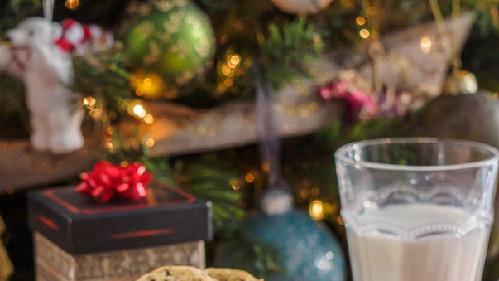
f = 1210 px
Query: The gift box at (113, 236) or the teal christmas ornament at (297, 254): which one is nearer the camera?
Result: gift box
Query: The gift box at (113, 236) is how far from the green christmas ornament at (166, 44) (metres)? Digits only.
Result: 0.15
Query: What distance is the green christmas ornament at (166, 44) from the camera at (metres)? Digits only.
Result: 0.79
